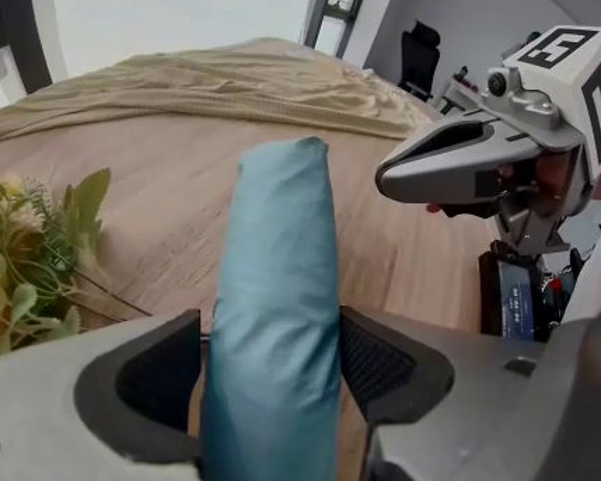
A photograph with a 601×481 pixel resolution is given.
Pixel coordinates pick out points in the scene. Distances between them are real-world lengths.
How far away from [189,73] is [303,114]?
185 mm

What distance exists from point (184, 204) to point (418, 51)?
219.2cm

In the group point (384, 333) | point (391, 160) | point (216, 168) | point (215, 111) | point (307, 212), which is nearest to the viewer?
point (384, 333)

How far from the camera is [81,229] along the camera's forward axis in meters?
0.093

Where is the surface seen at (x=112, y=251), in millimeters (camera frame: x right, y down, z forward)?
(-133, 13, 118)

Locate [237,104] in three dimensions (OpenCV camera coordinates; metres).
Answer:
(-0.079, -0.177, 0.231)

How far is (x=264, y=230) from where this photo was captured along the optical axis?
0.089 metres

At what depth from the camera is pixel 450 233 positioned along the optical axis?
250 mm

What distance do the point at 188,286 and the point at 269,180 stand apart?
9.1cm

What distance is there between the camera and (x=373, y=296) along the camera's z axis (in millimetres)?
173

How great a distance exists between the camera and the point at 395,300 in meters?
0.178

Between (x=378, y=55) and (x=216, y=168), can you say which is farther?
(x=378, y=55)

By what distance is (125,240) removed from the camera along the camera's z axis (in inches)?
4.91

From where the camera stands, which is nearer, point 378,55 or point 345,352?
point 345,352

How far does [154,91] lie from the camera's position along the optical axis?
0.624ft

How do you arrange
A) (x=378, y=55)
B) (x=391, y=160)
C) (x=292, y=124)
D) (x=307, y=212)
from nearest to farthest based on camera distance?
(x=307, y=212), (x=391, y=160), (x=292, y=124), (x=378, y=55)

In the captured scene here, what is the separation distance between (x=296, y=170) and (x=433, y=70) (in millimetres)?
2333

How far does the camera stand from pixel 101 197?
9.9 centimetres

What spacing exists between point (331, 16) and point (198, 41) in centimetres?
141.5

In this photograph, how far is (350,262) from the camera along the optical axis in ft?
0.597

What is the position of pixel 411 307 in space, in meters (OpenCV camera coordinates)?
(0.097, 0.060, 0.180)

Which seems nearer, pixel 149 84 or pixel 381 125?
pixel 149 84

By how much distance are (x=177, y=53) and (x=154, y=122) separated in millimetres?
281
